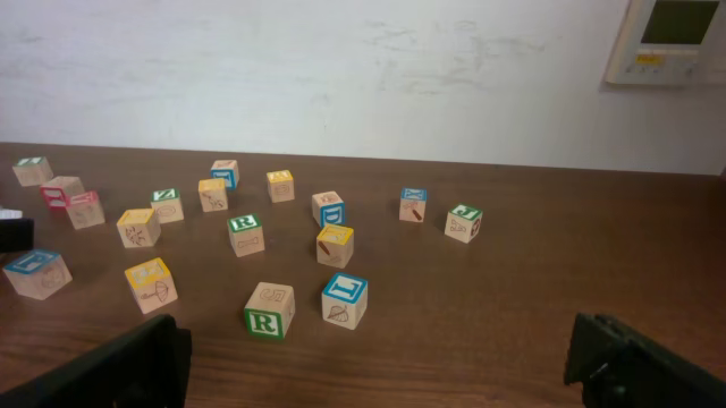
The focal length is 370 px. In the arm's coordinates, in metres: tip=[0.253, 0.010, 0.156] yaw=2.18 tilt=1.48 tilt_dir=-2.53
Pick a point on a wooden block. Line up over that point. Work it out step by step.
Wooden block: pixel (39, 275)
Spot straight below the gripper: below the image
Error right in the image: about -0.283 m
Error up in the image: about 0.180 m
Image right, in the arm's axes = (cos(yaw), sin(yaw)) = (cos(2.18), sin(2.18)) = (-0.572, 0.820)
Image up, in the arm's axes = (-sin(yaw), cos(yaw)) = (-0.820, -0.572)
Move = error right * image right + error up * image up = -0.283 * (-0.572, 0.820) + 0.180 * (-0.820, -0.572) = (0.014, -0.335) m
Target = tip + move = (0.253, 0.010) + (0.014, -0.335) = (0.267, -0.325) m
Length of the move = sqrt(0.014^2 + (-0.335)^2) = 0.335 m
Lined up to begin with (within 0.02 m)? 0.335 >= 0.02, so no
